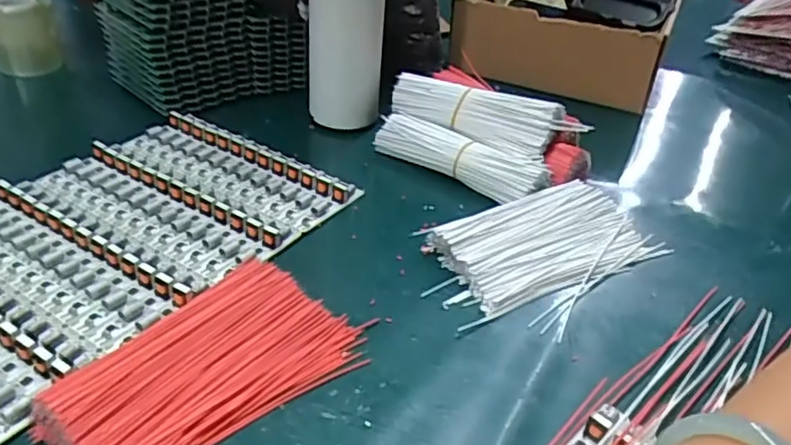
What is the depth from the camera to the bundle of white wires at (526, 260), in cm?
42.4
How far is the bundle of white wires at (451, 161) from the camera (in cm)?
50.2
